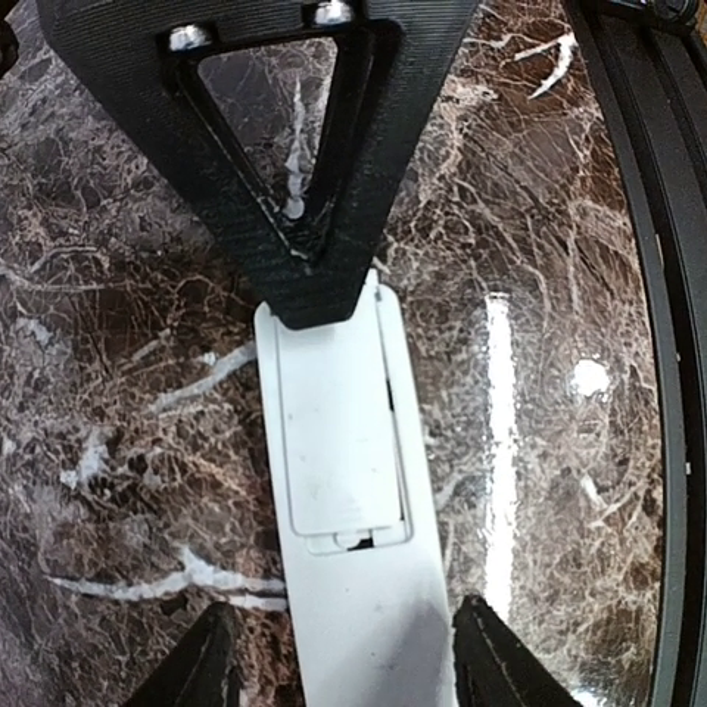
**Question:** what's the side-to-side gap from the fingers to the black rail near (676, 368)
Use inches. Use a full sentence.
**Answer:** Seen from the wrist camera, the black rail near (676, 368) is offset from the fingertips by 4.2 inches right.

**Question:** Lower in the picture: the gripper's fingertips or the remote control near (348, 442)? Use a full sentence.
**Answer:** The gripper's fingertips are lower in the picture.

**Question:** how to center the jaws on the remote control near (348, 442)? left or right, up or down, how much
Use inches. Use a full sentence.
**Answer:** Pointing the fingers straight at the remote control near (348, 442) calls for a shift of 0.0 inches right and 1.0 inches up.

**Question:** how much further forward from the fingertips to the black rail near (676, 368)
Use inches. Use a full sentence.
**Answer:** In the gripper's forward direction, the gap from the tips to the black rail near (676, 368) measures 2.4 inches.

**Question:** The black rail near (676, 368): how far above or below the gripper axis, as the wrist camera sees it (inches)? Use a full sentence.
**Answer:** The vertical component of the black rail near (676, 368)'s offset from the gripper axis, in the wrist image, is 1.1 inches up.

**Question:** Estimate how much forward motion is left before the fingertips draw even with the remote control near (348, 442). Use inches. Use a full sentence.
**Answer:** Along the tool axis, the remote control near (348, 442) sits beyond the tool tip by 1.2 inches.

